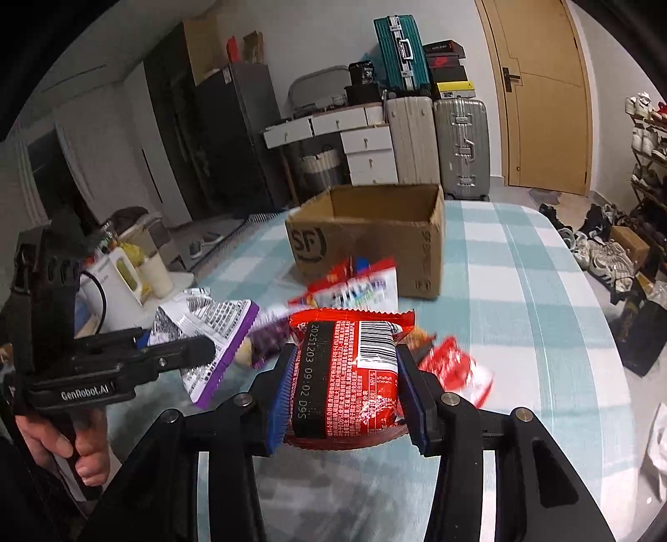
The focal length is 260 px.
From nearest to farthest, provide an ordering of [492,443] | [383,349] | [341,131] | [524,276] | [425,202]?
[492,443], [383,349], [524,276], [425,202], [341,131]

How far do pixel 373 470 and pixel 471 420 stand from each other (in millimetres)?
168

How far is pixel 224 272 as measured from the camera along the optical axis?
529 mm

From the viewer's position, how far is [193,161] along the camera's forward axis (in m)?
2.340

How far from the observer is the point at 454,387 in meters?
0.201

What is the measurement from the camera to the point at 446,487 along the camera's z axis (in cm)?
4.2

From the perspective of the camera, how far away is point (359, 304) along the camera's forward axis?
0.736ft

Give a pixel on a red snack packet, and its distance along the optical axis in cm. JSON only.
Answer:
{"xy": [350, 367], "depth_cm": 10.4}

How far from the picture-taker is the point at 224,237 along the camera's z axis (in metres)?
2.271

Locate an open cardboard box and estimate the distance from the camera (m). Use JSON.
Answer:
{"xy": [371, 238], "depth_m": 0.315}

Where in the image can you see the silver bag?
(209, 329)

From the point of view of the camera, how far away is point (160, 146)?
229.6cm

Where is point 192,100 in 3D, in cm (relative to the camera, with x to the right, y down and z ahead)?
(-163.0, -200.8, 180.3)

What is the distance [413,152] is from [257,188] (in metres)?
1.505

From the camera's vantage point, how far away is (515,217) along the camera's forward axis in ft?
1.575

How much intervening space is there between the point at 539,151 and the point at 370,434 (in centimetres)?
300.6

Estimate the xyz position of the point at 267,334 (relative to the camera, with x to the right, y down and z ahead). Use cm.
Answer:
(-8.8, 5.3, 27.9)

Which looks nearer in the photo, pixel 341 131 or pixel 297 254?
pixel 297 254

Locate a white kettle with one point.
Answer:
[113, 288]

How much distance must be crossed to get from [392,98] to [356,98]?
1.007 ft

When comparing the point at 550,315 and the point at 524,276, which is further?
the point at 524,276
